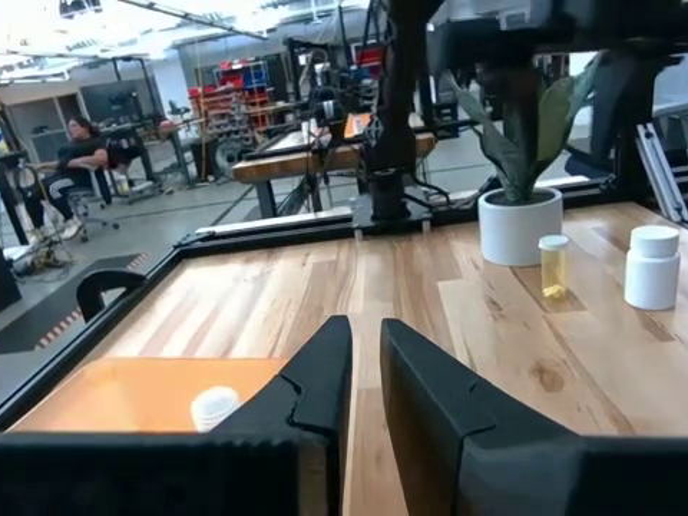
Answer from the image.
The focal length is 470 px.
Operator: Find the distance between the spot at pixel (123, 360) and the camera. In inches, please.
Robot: around 14.9 inches
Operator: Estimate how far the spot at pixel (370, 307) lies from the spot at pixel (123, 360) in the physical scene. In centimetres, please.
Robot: around 27.5 centimetres
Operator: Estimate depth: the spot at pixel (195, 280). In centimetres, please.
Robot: around 75.1 centimetres
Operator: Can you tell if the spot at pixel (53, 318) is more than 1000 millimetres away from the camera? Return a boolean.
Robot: true
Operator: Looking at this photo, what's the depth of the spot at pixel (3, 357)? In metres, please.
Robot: around 2.606 metres
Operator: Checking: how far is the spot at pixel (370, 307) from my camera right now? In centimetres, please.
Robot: around 54.8 centimetres
